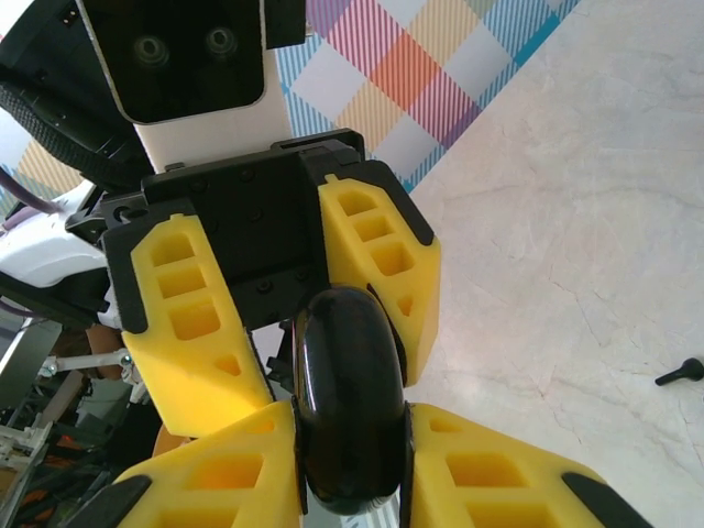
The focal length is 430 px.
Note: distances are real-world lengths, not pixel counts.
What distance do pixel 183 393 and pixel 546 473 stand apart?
74mm

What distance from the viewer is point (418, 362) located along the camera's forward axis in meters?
0.10

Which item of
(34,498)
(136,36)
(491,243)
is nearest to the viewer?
(136,36)

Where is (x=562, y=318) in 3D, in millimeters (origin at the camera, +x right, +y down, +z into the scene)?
(207, 51, 412)

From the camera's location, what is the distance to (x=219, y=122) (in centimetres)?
13.4

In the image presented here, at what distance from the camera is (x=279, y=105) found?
14.0cm

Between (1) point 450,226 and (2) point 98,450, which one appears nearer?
(1) point 450,226

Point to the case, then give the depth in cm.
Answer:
(347,385), 7.6 cm

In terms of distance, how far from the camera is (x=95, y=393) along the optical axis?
10.816 feet

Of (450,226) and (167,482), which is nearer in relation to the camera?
(167,482)

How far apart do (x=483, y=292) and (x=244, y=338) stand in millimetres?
446

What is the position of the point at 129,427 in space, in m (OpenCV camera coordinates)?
(-1.601, 1.191, 3.155)

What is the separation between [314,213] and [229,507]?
0.10 metres

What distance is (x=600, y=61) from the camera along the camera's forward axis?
533 millimetres

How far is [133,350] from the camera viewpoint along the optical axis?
9.4cm

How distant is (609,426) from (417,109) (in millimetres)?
554

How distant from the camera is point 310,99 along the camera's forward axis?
2.222 feet

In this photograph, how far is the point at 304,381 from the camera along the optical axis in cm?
8.1
